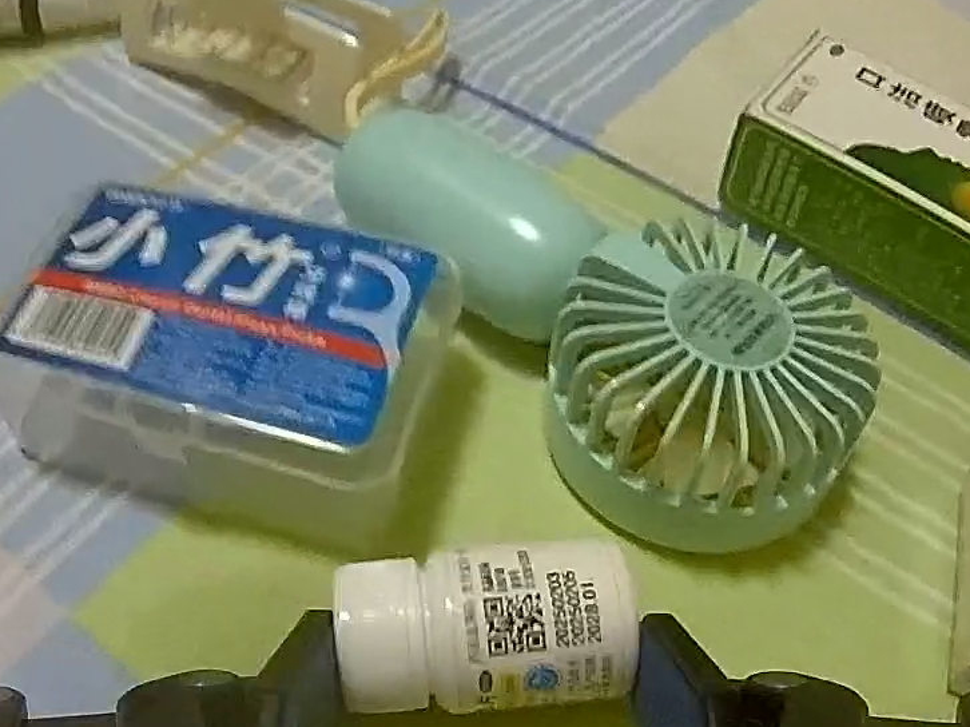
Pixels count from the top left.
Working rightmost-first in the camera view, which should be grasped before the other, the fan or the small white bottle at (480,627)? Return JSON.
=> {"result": "the fan"}
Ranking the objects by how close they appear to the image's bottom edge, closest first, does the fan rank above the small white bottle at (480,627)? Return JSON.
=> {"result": "no"}
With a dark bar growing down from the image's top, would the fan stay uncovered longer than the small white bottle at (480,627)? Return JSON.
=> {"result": "no"}
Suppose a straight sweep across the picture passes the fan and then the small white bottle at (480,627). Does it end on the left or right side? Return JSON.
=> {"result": "left"}
